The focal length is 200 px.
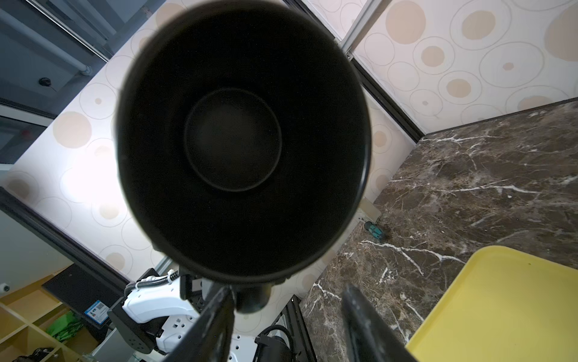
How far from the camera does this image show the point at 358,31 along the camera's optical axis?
601mm

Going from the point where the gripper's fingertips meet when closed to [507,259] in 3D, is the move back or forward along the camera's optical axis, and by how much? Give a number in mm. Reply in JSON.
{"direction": "forward", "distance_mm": 210}

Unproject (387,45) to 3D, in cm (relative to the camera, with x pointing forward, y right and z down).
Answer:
(60.9, 29.9, -37.7)

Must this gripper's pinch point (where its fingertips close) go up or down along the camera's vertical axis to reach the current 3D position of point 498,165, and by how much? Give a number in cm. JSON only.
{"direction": "up", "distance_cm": 7.7}

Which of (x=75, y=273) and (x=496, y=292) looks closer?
(x=496, y=292)

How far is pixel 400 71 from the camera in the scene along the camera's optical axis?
2.116ft

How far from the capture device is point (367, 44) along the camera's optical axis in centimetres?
65.6

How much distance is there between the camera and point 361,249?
1.968 feet

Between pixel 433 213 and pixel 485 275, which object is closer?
pixel 485 275

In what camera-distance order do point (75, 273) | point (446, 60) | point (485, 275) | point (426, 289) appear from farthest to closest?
1. point (75, 273)
2. point (446, 60)
3. point (426, 289)
4. point (485, 275)

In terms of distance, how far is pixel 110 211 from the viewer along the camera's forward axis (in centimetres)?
63.4

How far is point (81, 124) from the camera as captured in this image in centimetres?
61.8

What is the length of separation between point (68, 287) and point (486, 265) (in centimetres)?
113.0

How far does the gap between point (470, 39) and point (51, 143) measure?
3.788ft

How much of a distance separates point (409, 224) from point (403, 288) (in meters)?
0.159

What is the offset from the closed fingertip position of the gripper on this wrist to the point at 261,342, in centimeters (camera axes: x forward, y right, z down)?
(30.4, -5.3, 25.1)

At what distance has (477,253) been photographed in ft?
1.086

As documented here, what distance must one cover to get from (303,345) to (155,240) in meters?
0.593

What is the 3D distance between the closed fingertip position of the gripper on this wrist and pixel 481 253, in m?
0.399

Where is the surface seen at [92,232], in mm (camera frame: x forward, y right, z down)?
(627, -610, 155)

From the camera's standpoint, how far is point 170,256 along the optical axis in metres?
0.060

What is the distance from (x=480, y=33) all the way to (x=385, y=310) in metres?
0.594

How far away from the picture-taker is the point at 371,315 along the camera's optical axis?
7.2 cm

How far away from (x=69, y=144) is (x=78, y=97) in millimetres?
138

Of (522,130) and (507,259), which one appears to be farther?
(522,130)

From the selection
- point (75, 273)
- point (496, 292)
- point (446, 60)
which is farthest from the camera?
point (75, 273)

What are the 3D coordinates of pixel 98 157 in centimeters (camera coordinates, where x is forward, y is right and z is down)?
(62.7, -59.0, -6.3)
